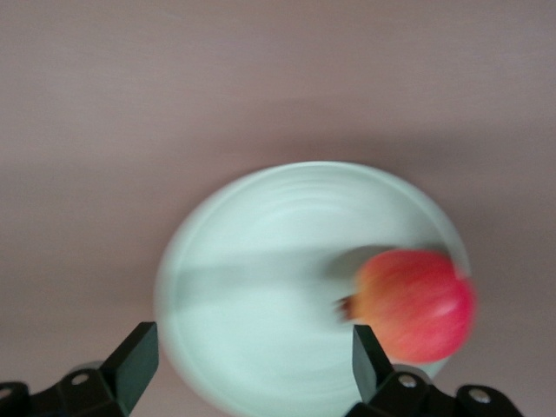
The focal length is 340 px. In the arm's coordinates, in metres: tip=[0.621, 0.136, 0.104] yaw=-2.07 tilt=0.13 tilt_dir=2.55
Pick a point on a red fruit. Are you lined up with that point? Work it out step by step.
Red fruit: at (419, 305)
Where the gripper would land: (266, 256)
Error right in the picture ≈ 0.095 m
Error up in the picture ≈ -0.010 m
Picture right, in the arm's axes = (cos(yaw), sin(yaw)) = (cos(-2.07), sin(-2.07)) = (-0.479, -0.878)
Picture up, in the arm's axes = (-sin(yaw), cos(yaw)) = (0.878, -0.479)
Move = error right × picture right + error up × picture up = 0.095 × (-0.479, -0.878) + (-0.010) × (0.878, -0.479) = (-0.054, -0.079) m
Goal = tip + move = (0.621, 0.136) + (-0.054, -0.079) = (0.567, 0.057) m
Distance to move = √((-0.054)² + (-0.079)²) = 0.096 m
Lined up (within 0.02 m)? 0.096 ≥ 0.02, so no
